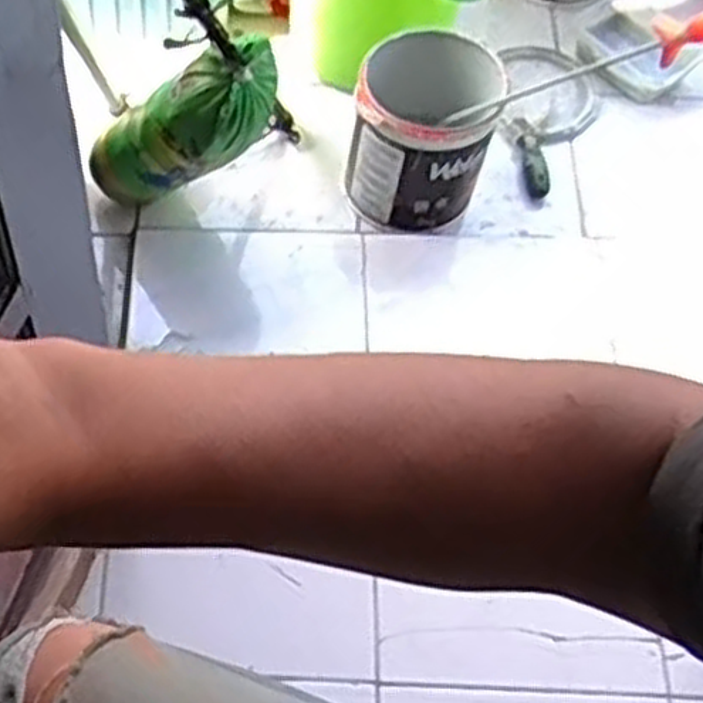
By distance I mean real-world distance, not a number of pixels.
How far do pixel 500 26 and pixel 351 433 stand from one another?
144.7 cm

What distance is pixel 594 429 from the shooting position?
303 mm

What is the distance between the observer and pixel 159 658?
50.3 cm

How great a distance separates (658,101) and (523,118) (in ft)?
0.659

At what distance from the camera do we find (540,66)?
1.575 metres

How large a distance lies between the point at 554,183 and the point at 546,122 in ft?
0.381

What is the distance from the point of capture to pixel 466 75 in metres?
1.405

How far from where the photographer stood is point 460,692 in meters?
1.010

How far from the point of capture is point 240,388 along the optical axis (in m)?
0.263

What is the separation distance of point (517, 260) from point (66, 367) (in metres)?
1.183

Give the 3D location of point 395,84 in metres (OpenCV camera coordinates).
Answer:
(0.051, -0.361, 1.469)

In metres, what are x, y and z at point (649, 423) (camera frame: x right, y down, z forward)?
(0.085, 0.023, 0.309)

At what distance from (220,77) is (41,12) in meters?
0.252

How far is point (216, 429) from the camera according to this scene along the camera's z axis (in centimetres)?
25.4

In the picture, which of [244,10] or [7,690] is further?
[244,10]

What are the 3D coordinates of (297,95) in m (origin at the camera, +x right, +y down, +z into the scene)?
(-0.086, -0.363, 1.506)

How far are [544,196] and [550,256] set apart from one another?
107 mm

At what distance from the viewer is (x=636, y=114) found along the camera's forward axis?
5.120 ft

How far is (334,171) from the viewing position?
1.431 metres
